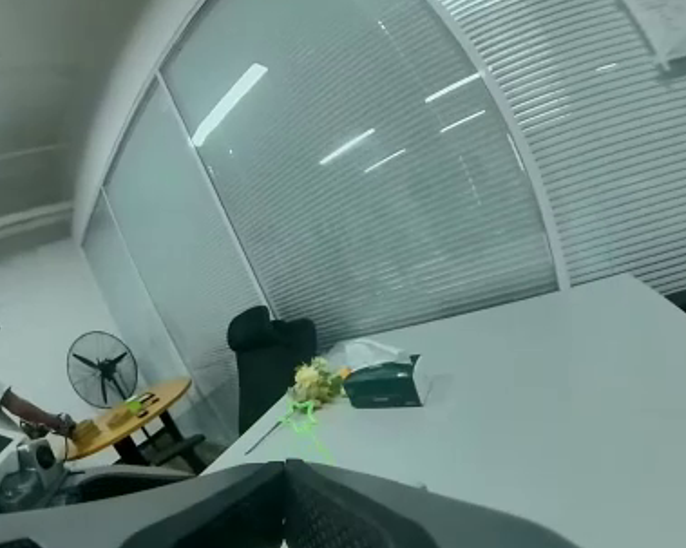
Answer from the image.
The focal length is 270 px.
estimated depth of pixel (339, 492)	68mm.
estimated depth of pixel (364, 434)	454mm.
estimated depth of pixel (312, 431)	520mm.
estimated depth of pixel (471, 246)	825mm.
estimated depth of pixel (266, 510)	71mm.
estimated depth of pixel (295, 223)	1050mm.
